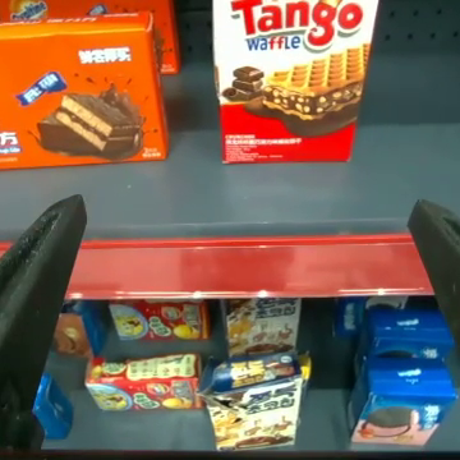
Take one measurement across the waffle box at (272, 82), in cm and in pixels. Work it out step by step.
Physical size ≈ 9.9 cm
Endpoints: (216, 82), (364, 82)
Apparent size = 364 − 216 = 148 px
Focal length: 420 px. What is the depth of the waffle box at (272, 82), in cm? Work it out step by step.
Distance = focal length × physical size / apparent size = 420 × 9.9 / 148 = 28.1 cm
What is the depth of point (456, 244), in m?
0.102
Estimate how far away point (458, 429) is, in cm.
55.8
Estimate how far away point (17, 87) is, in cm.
29.1
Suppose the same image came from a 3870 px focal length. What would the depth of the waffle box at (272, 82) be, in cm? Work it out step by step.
Distance = focal length × physical size / apparent size = 3870 × 9.9 / 148 = 258.9 cm
